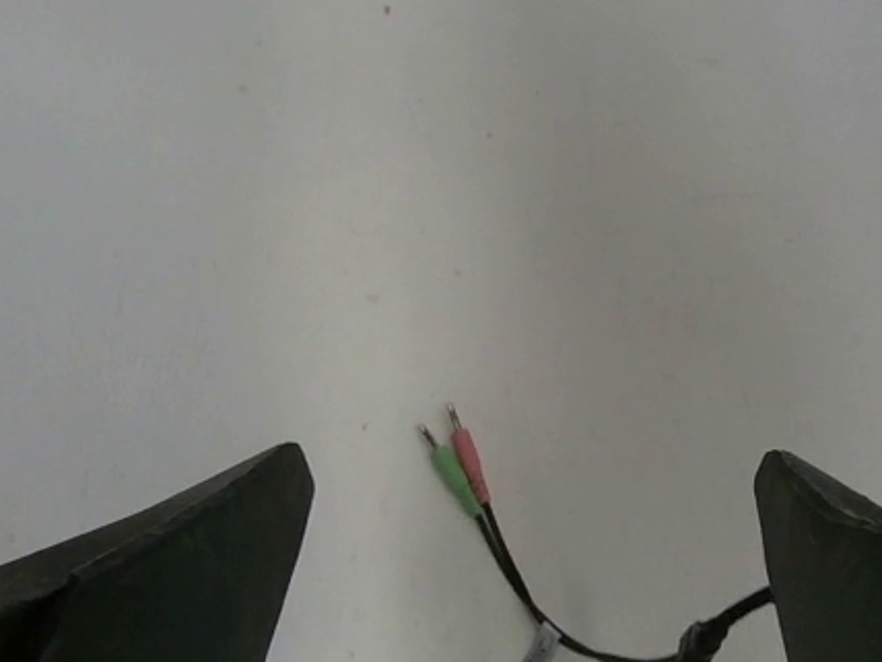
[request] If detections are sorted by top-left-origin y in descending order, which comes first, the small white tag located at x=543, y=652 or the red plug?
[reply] The small white tag
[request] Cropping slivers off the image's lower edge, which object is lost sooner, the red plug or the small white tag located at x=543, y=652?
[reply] The small white tag
